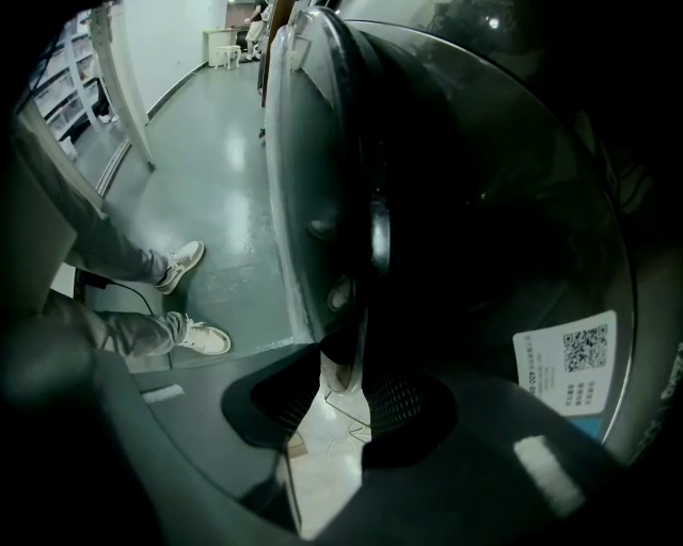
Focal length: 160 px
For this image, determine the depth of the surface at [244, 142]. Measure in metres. The depth is 0.819 metres.
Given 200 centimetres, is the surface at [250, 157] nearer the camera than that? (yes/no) Yes.
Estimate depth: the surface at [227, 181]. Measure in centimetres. It's roughly 71.7 centimetres from the lens.
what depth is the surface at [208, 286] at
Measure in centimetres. It's 56.3 centimetres away.
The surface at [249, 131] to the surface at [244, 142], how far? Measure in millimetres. About 144 millimetres apart.
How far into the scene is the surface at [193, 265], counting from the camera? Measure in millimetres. The surface at [193, 265] sits about 555 millimetres away.
